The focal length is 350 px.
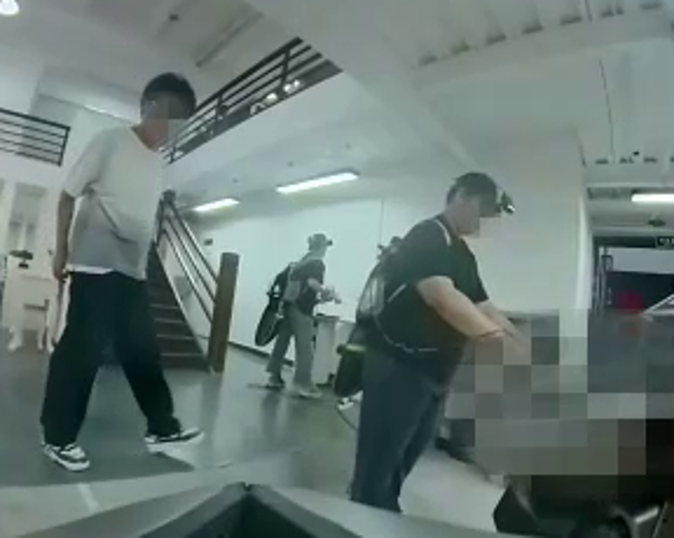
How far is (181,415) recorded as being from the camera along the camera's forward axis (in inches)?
77.13

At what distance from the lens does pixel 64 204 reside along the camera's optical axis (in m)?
1.122

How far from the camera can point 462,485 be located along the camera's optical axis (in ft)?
7.670

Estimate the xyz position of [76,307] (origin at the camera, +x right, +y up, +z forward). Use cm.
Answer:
(-100.1, -13.8, 111.3)

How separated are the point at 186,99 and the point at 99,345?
1.071 m

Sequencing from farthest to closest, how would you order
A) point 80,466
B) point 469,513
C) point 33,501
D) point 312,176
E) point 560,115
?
1. point 312,176
2. point 560,115
3. point 469,513
4. point 80,466
5. point 33,501

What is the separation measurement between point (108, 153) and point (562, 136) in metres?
3.452

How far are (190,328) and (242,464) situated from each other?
8.575 feet

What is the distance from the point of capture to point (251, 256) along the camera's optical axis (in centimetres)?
530.2

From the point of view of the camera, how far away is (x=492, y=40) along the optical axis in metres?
2.083

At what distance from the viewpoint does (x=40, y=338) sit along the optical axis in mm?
2696

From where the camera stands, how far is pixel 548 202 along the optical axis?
2987 millimetres

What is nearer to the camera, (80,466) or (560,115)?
(80,466)

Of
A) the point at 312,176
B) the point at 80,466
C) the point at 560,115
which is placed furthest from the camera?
the point at 312,176

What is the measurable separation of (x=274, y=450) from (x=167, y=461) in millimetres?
638

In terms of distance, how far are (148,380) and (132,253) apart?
58.5cm

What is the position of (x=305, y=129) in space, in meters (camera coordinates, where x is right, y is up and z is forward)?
(-0.271, 1.352, 3.323)

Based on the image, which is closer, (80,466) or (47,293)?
(80,466)

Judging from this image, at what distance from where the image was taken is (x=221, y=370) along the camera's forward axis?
11.420 ft

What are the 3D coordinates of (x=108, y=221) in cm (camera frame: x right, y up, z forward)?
(-86.3, 20.3, 116.3)

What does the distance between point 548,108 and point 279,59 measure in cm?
302.0

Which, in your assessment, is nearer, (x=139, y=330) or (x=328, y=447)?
(x=139, y=330)

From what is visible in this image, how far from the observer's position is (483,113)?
2834 millimetres
